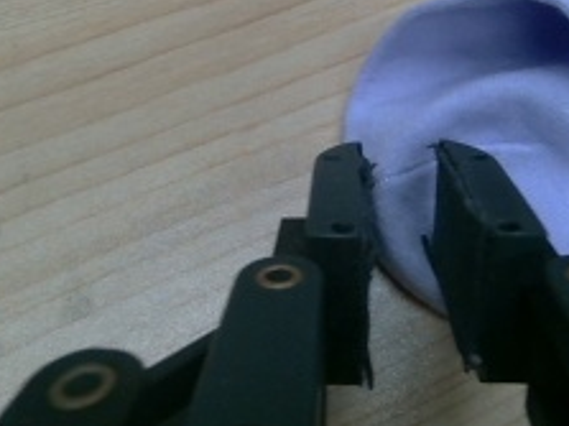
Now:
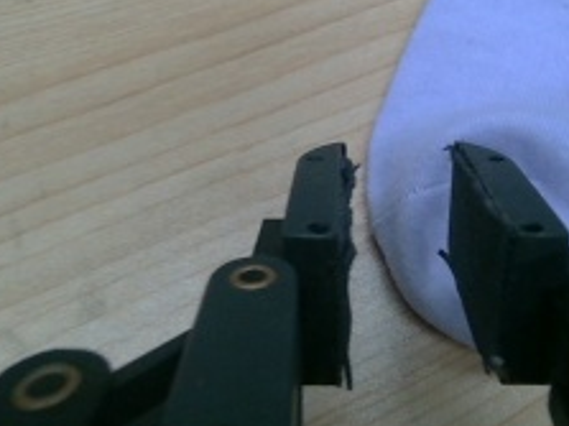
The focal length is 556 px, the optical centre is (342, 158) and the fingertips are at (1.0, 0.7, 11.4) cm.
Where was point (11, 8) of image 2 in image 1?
out of view
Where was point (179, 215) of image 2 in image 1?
[175, 202]
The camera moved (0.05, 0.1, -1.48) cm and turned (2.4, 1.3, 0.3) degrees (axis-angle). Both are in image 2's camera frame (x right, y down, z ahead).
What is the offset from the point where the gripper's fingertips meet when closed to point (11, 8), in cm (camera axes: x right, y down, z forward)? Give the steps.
Match in image 1: out of view, so can't triangulate
Depth by eye ≈ 15.4 cm
Right of the camera = (x − centre x) × depth ÷ focal length = (11 − 342) × 15.4 ÷ 556 = -9.2 cm
Down from the camera = (y − centre y) × depth ÷ focal length = (8 − 158) × 15.4 ÷ 556 = -4.2 cm
From the fingertips = (right, down, depth) − fingertips = (-9.2, -4.2, 15.4) − (1.0, 0.7, 11.4) = (-10.2, -4.9, 4.0) cm
Would closing now pinch that exact spot? no
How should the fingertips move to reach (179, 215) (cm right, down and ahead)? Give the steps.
Match in image 1: (175, 202)
Lens distortion: small
Without the rotation = (175, 202) rotated by (-2.4, -1.3, -0.3) degrees = (161, 227)
Shift in x = 161 − 179 = -18 px
Pixels from centre = 161 − 342 = -181 px
Depth = (focal length × move right − pixels from centre × move ahead) ÷ shift = (556 × 0.05 − (-181) × (-1.48)) ÷ (-18) = (27.8 − 267.88) ÷ (-18) = -240.08 ÷ (-18) = 13.3 cm
Right of the camera = (x − centre x) × depth ÷ focal length = (179 − 342) × 13.3 ÷ 556 = -3.9 cm
Down from the camera = (y − centre y) × depth ÷ focal length = (215 − 158) × 13.3 ÷ 556 = 1.4 cm
From the fingertips = (right, down, depth) − fingertips = (-3.9, 1.4, 13.3) − (1.0, 0.7, 11.4) = (-4.9, 0.7, 1.9) cm
Would closing now pinch that exact spot? no
